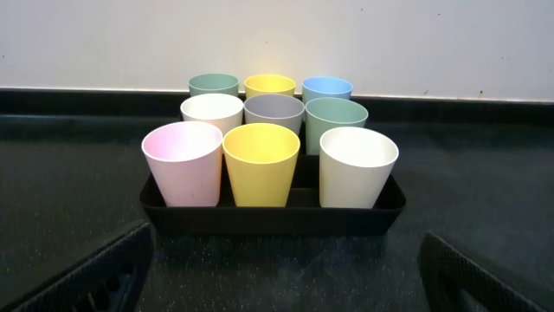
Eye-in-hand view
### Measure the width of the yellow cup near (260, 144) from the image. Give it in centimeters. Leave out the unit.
6.1

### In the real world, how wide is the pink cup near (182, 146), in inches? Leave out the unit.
2.5

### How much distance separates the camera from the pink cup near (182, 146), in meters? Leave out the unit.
0.292

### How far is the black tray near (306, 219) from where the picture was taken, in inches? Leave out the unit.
10.6

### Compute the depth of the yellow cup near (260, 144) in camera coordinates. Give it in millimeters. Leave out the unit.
302

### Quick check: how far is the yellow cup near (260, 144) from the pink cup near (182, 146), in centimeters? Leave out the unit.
8.2

